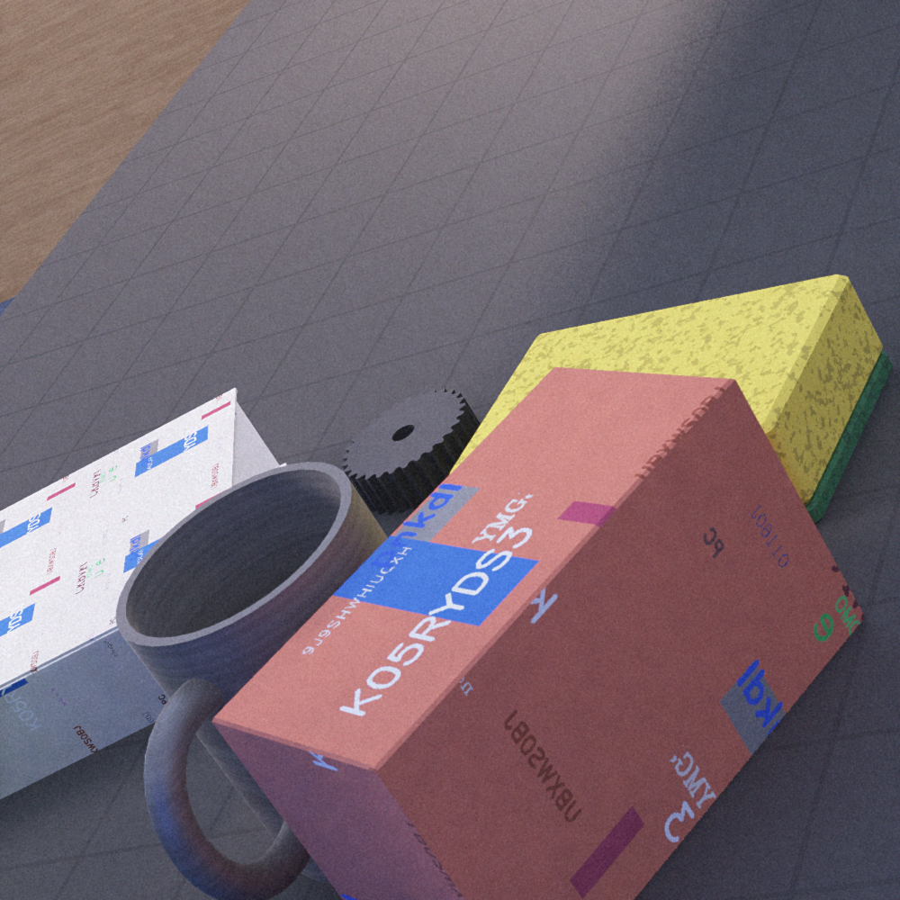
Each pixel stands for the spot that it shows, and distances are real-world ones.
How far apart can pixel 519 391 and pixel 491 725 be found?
7.84 inches

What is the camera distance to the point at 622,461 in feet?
1.732

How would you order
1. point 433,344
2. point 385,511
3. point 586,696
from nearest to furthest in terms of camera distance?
point 586,696 → point 385,511 → point 433,344

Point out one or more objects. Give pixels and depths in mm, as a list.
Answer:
- gear [409, 450]: 728 mm

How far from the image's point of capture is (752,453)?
53.9cm

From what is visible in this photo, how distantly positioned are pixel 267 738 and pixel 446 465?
228mm

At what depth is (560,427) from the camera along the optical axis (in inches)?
21.86

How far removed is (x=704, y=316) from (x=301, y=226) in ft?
1.162

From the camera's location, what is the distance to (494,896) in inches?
19.69

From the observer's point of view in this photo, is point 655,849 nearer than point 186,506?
Yes

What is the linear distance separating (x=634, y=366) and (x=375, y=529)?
118mm

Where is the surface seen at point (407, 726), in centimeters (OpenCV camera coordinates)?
(-0.9, 5.8, 48.4)

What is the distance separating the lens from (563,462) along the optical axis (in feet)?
1.775

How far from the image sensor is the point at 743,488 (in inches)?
21.17

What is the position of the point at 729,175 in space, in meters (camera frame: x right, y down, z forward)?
(0.098, -0.096, 0.809)

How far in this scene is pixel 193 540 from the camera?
0.603 m

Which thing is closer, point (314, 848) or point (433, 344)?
point (314, 848)

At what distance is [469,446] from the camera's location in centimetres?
66.8
